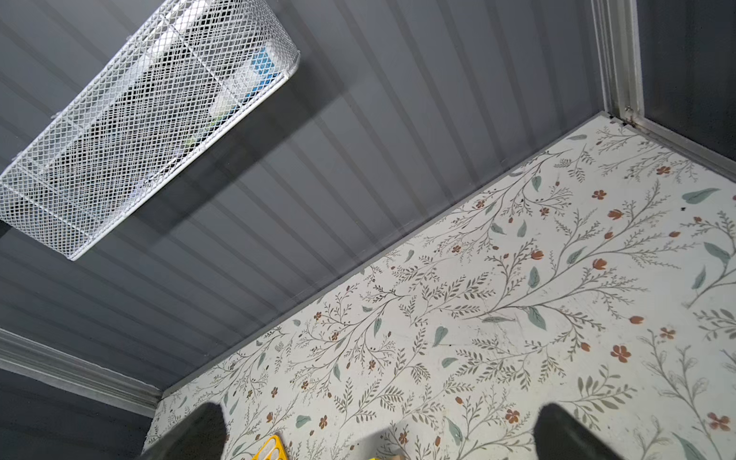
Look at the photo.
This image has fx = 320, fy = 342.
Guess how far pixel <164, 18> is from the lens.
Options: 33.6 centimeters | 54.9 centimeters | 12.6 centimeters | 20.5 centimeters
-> 33.6 centimeters
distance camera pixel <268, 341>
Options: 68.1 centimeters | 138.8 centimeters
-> 68.1 centimeters
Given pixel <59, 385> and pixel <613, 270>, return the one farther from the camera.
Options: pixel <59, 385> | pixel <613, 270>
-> pixel <59, 385>
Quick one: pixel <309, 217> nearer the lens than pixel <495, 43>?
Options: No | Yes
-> No
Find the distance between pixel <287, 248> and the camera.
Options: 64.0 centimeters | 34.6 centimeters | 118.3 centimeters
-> 64.0 centimeters
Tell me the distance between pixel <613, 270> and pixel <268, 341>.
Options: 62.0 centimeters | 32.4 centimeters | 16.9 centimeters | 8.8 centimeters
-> 62.0 centimeters
